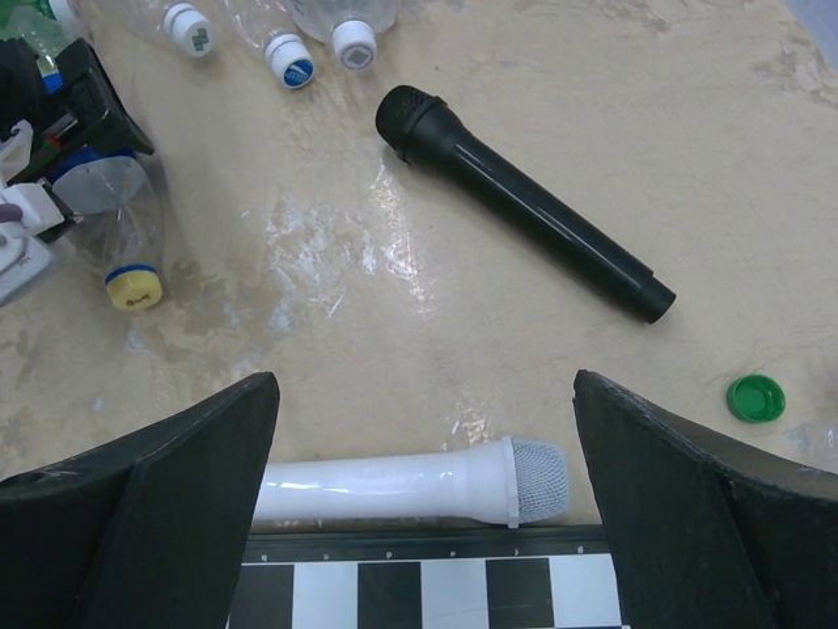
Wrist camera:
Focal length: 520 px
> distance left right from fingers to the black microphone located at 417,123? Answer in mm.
7 millimetres left
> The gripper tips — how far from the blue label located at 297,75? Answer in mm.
326 millimetres
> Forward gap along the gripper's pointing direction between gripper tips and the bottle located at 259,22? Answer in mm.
333 millimetres
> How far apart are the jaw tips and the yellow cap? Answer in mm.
262 millimetres
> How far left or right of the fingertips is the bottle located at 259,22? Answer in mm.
126 millimetres left
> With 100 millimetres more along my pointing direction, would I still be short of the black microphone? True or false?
true
